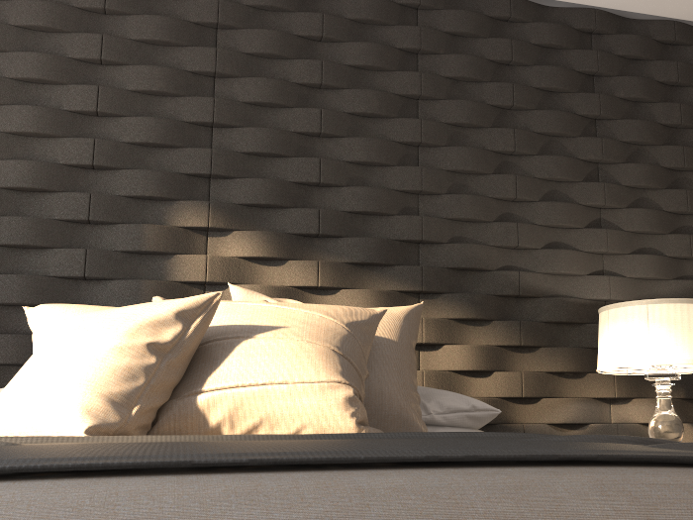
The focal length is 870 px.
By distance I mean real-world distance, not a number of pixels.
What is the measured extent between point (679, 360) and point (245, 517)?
217cm

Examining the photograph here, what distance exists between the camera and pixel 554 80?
361 centimetres

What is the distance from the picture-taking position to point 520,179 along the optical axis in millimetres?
3490

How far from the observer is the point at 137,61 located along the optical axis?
3299 mm

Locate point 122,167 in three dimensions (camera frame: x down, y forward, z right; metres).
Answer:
(-0.33, 3.20, -0.79)

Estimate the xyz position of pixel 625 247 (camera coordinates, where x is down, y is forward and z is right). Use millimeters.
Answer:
(-54, 3542, 1164)

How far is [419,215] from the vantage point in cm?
342

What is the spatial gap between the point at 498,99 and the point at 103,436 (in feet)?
7.70

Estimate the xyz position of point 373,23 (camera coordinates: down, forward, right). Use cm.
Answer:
(-96, 353, 11)

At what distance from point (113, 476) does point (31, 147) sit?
7.43 feet

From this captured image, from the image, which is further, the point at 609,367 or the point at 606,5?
the point at 606,5

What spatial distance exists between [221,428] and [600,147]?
222 cm

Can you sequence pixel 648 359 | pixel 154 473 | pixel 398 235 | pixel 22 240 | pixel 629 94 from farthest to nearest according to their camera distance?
1. pixel 629 94
2. pixel 398 235
3. pixel 22 240
4. pixel 648 359
5. pixel 154 473

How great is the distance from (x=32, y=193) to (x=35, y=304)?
393mm

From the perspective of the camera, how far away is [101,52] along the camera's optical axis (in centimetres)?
326

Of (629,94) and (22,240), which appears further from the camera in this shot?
(629,94)

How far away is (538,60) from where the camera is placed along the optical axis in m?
3.65

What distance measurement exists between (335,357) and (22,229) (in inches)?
55.8

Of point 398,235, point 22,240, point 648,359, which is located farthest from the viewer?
point 398,235

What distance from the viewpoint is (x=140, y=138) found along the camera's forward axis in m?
3.22

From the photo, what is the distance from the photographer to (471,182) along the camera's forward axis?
3.48m

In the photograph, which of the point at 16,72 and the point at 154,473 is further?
the point at 16,72

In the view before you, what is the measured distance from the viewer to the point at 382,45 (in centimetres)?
349
